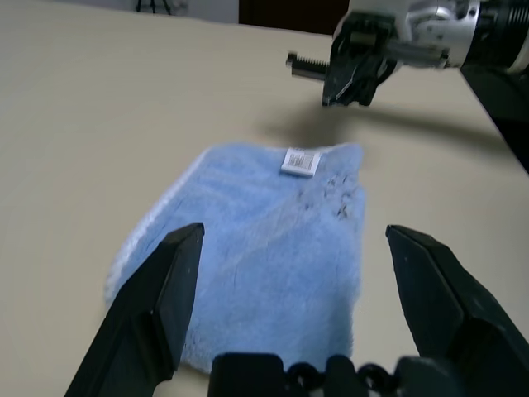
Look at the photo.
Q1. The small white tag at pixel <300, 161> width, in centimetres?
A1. 2.8 cm, roughly.

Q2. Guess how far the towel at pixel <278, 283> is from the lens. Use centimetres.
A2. About 18.5 cm.

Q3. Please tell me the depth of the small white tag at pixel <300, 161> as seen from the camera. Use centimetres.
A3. Roughly 27.0 cm from the viewpoint.

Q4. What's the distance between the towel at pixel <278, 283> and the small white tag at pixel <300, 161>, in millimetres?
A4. Just about 117 mm.

